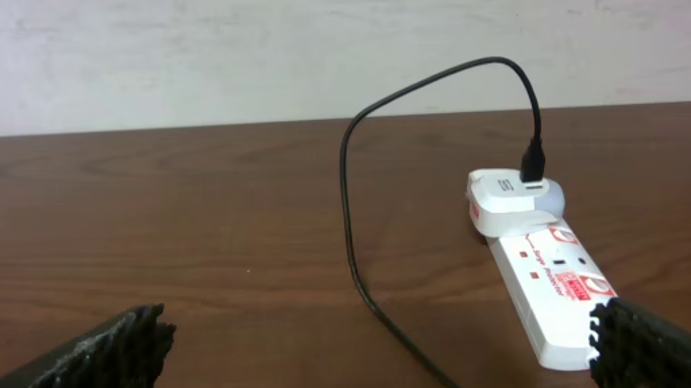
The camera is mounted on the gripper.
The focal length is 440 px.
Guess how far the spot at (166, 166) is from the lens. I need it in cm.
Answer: 53.4
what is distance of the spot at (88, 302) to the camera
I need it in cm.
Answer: 35.3
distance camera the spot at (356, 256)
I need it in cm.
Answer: 36.5
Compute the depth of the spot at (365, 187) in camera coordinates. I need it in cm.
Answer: 45.3
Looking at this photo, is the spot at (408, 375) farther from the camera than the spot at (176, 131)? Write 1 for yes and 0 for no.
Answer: 0
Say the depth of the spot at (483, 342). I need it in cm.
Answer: 27.9
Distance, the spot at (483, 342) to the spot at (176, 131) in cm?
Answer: 50.3
